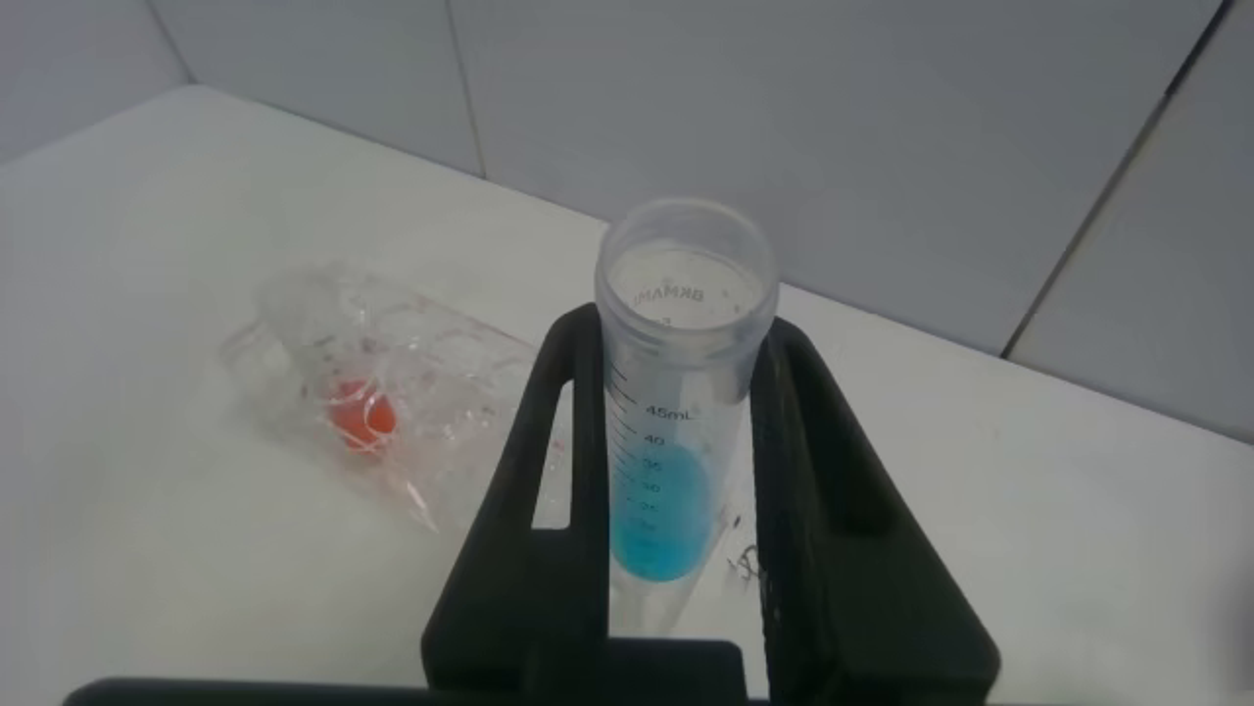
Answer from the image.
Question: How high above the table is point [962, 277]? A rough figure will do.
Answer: 0.05 m

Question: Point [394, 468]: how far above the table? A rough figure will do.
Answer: 0.02 m

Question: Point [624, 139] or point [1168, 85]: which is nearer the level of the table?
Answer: Point [624, 139]

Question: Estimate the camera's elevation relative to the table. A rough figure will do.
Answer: 0.29 m

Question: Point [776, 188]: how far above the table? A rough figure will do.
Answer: 0.07 m

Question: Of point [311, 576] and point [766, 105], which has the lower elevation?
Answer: Point [311, 576]

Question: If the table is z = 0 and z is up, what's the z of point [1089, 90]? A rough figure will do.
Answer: 0.16 m

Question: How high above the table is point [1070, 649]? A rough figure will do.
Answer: 0.00 m

